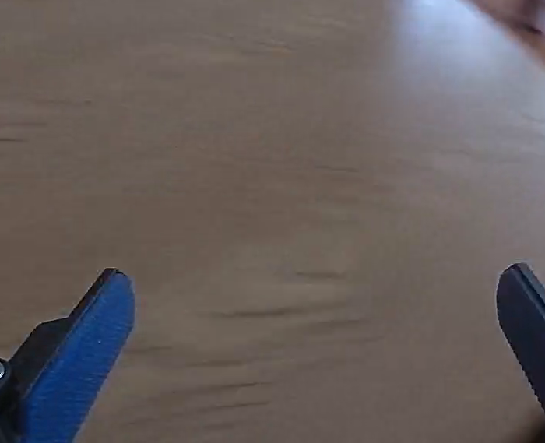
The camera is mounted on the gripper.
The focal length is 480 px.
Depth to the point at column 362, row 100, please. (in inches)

About 13.4 inches

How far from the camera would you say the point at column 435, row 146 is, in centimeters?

About 32.3 centimeters

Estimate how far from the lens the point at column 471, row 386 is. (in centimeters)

About 23.1 centimeters

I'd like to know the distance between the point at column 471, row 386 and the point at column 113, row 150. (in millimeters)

About 252 millimeters

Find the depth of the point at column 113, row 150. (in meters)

About 0.291 meters

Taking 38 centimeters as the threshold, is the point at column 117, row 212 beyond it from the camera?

Nope

